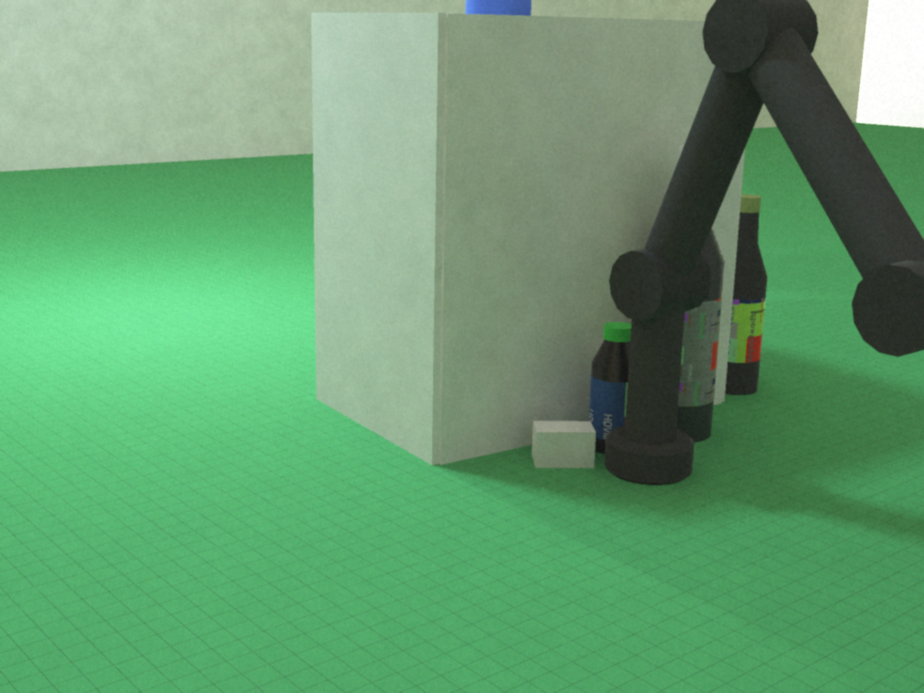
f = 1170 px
deeper of the block @ [563, 444] and the bottle @ [746, 303]: the bottle
further back: the surface at [306, 190] or the surface at [511, 167]: the surface at [306, 190]
dist the bottle @ [746, 303] to the surface at [511, 167]: 1.3 ft
